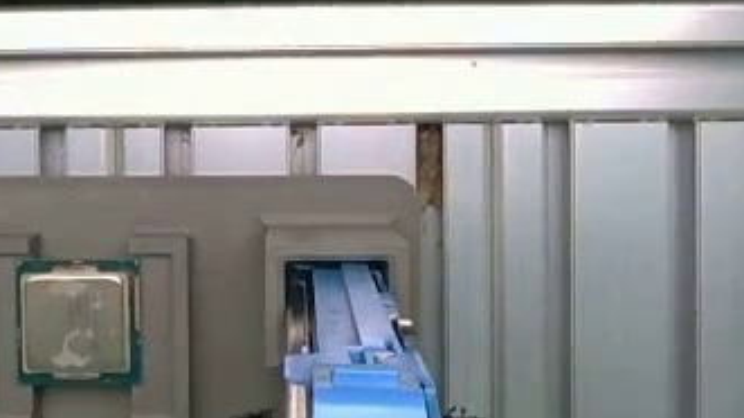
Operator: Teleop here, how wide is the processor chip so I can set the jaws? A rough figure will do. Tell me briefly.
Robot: Roughly 0.03 m.
